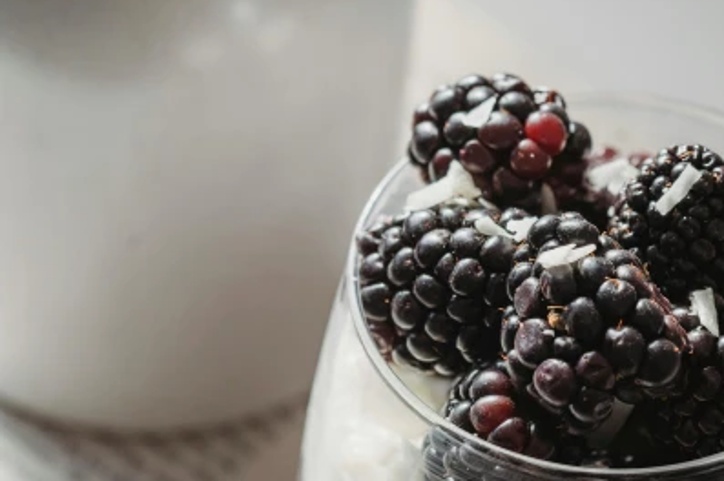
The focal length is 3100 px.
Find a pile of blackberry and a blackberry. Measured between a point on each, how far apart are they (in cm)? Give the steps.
Pile of blackberry: pixel (606, 337), depth ≈ 40.0 cm
Blackberry: pixel (586, 323), depth ≈ 40.0 cm
Gap across the image ≈ 0.3 cm
Depth gap = 40.0 - 40.0 = 0.0 cm
Straight-line distance = √(gap across the image² + depth gap²) = √(0.3² + 0.0²) = 0.3 cm
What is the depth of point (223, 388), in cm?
56.2
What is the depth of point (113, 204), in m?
0.520
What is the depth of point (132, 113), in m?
0.509
